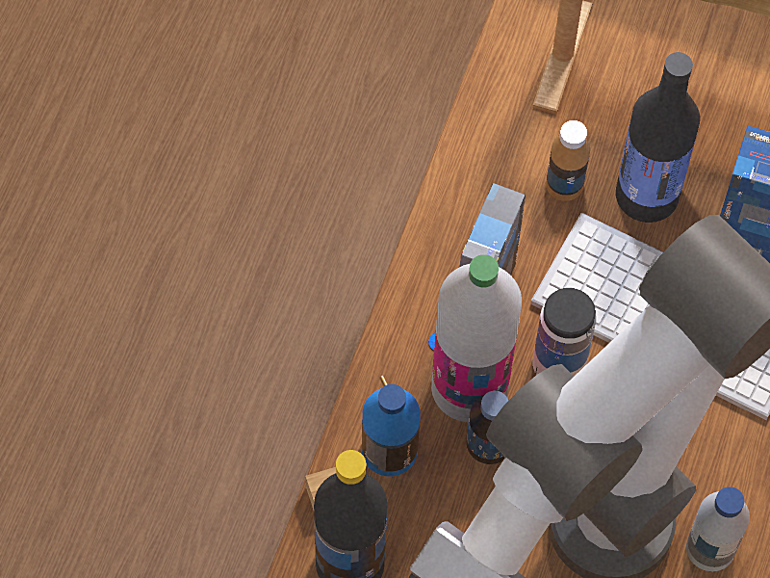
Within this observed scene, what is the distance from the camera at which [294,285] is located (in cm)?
371.0

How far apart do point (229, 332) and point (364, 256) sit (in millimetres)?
239

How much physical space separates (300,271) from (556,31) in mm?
906

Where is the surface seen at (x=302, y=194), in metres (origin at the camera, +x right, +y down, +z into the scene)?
(-0.127, -0.146, 3.777)

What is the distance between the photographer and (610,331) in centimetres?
281.8

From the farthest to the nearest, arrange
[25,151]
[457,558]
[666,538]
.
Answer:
[25,151] > [666,538] > [457,558]

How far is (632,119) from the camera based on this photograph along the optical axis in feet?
8.990

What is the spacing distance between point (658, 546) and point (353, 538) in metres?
0.370

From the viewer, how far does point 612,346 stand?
7.744ft

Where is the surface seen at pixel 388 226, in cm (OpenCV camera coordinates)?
(0.5, -9.5, 375.5)

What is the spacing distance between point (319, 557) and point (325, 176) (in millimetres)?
1244

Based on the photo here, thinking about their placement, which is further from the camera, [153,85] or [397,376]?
[153,85]

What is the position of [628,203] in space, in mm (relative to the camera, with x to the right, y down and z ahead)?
(286, -100, 2874)

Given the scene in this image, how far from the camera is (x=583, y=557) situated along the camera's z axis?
267.9 centimetres

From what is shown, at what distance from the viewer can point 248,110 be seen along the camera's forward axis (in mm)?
3839

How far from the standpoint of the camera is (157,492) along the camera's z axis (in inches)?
140.34

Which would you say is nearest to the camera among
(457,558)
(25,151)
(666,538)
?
(457,558)

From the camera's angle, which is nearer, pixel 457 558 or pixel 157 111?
pixel 457 558

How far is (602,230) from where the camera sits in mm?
2870

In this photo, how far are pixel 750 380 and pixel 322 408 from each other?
97.8 centimetres

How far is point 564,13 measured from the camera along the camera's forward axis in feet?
9.438

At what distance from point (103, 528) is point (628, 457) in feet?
4.293
